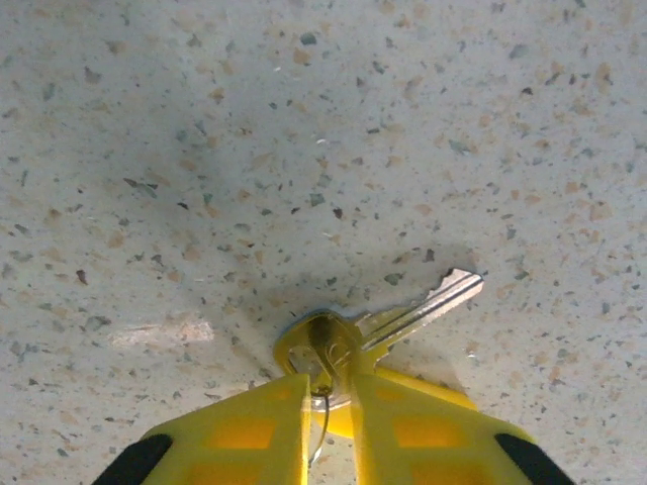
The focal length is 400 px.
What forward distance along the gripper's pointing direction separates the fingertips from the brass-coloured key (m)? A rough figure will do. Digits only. 0.01
